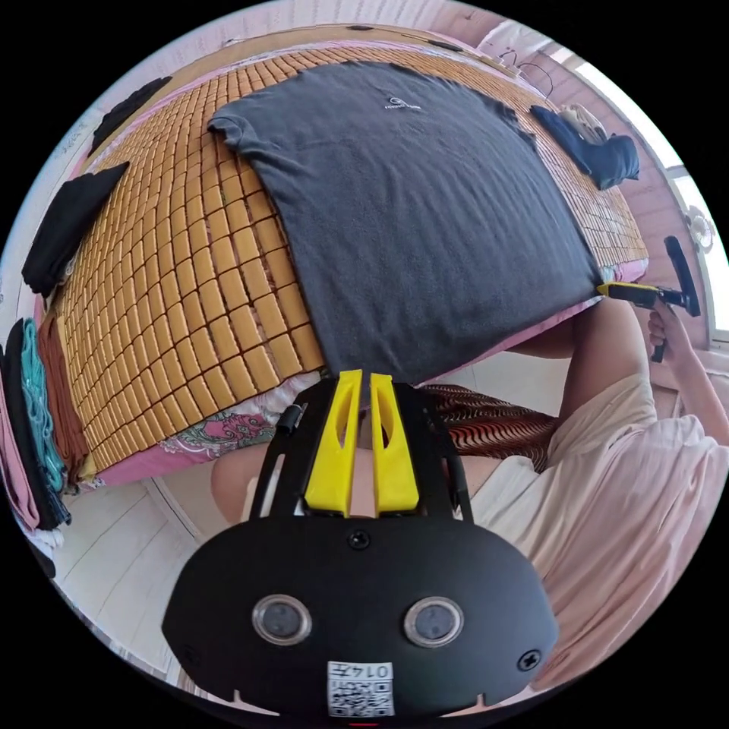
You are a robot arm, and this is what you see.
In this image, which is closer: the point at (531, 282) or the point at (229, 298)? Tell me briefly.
The point at (229, 298) is closer.

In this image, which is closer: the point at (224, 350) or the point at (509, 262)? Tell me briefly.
The point at (224, 350) is closer.

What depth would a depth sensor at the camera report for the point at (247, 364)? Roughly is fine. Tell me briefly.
The camera is 19 centimeters from the point at (247, 364).

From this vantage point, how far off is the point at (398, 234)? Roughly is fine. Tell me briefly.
That's 19 centimeters.

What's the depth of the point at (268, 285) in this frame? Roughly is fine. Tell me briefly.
Approximately 19 centimeters.

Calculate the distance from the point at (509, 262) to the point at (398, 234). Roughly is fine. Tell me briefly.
About 15 centimeters.

